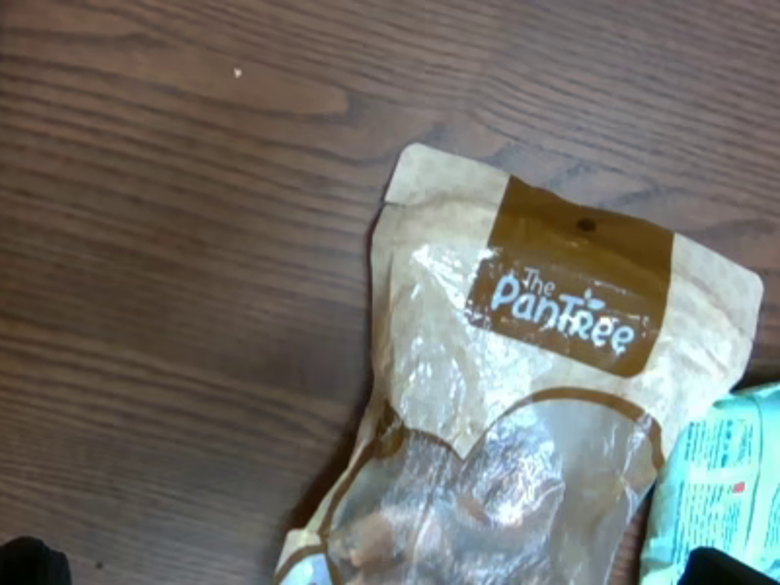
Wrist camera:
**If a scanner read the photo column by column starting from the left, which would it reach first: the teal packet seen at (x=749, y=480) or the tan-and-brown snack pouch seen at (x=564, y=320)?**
the tan-and-brown snack pouch

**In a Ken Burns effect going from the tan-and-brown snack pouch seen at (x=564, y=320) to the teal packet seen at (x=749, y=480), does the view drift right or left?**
right

